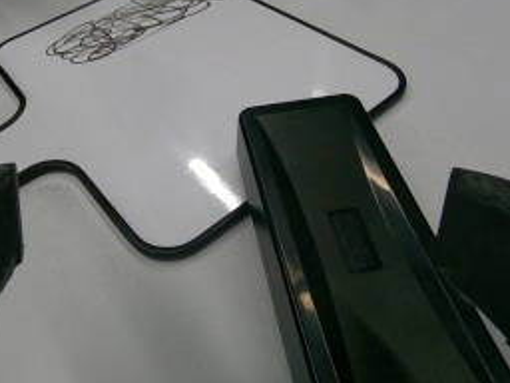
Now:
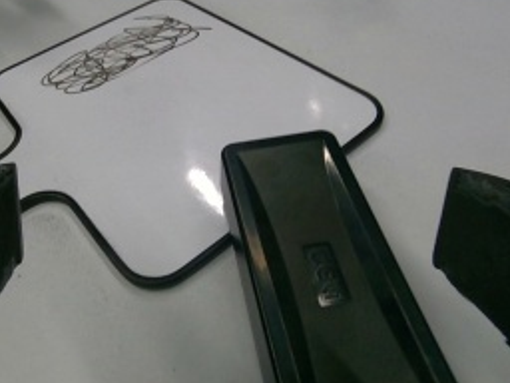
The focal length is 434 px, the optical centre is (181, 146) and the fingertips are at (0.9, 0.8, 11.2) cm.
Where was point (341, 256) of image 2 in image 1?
[370, 222]
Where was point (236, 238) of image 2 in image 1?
[255, 206]
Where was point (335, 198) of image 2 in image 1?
[362, 164]
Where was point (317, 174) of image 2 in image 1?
[342, 139]
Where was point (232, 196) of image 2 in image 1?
[251, 161]
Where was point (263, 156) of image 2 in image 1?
[284, 120]
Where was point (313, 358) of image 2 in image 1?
[343, 325]
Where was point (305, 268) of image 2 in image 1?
[332, 234]
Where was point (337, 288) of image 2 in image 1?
[368, 255]
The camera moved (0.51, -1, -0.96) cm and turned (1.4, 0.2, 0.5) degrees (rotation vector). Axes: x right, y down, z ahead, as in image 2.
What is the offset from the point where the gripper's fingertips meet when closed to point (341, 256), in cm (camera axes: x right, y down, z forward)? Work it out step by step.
In image 1: (370, 222)
Lens distortion: small
With the camera's turn undone = (370, 222) rotated by (-1.4, -0.2, -0.5) degrees = (370, 231)
Disparity in x = 370 - 341 = 29 px
Pixels from centre = 370 - 181 = 189 px
Depth = (focal length * move right - pixels from centre * move ahead) / disparity = (434 * 0.51 - 189 * (-0.96)) / 29 = (221.34 - (-181.44)) / 29 = 402.78 / 29 = 13.9 cm
Right of the camera = (x - centre x) * depth / focal length = (341 - 181) * 13.9 / 434 = 5.1 cm
Down from the camera = (y - centre y) * depth / focal length = (256 - 146) * 13.9 / 434 = 3.5 cm
Offset = (right, down, depth) - fingertips = (5.1, 3.5, 13.9) - (0.9, 0.8, 11.2) = (4.2, 2.7, 2.7) cm
Between the fingers? no
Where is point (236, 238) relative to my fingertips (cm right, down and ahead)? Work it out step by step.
In image 1: (255, 206)
Lens distortion: small
With the camera's turn undone = (255, 206) rotated by (-1.4, -0.2, -0.5) degrees = (254, 216)
Disparity in y = 216 - 238 = -22 px
Pixels from centre = 216 - 146 = 70 px
Depth = (focal length * move down - pixels from centre * move ahead) / disparity = (434 * (-1) - 70 * (-0.96)) / (-22) = (-434 - (-67.2)) / (-22) = -366.8 / (-22) = 16.7 cm
Right of the camera = (x - centre x) * depth / focal length = (236 - 181) * 16.7 / 434 = 2.1 cm
Down from the camera = (y - centre y) * depth / focal length = (238 - 146) * 16.7 / 434 = 3.5 cm
Offset = (right, down, depth) - fingertips = (2.1, 3.5, 16.7) - (0.9, 0.8, 11.2) = (1.2, 2.7, 5.5) cm
Between the fingers? no
